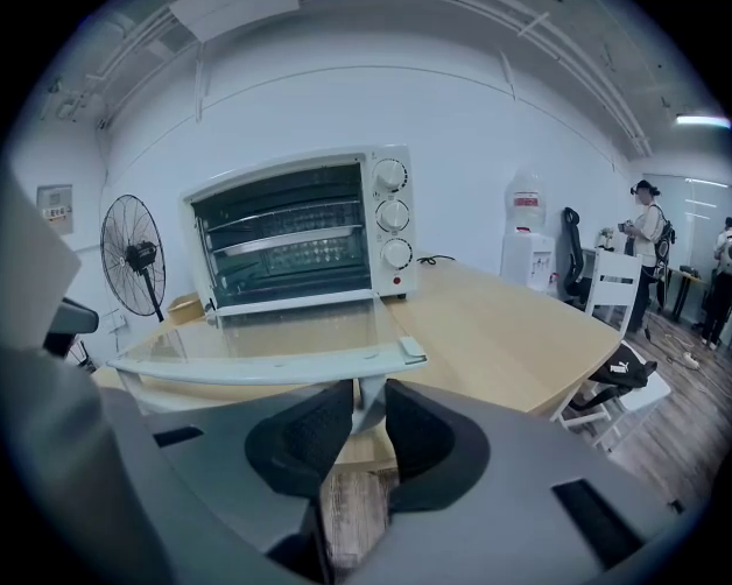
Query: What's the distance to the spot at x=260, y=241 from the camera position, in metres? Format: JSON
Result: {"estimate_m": 0.293}
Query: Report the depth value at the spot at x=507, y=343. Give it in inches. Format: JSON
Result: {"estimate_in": 7.2}
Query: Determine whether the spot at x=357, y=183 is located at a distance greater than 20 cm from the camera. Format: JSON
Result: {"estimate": true}
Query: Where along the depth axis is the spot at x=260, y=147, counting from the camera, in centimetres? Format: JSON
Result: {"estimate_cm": 88.4}
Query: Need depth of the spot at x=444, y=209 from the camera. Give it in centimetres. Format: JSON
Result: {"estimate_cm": 109.2}
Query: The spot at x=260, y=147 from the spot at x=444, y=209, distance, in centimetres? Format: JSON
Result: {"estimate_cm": 133.5}
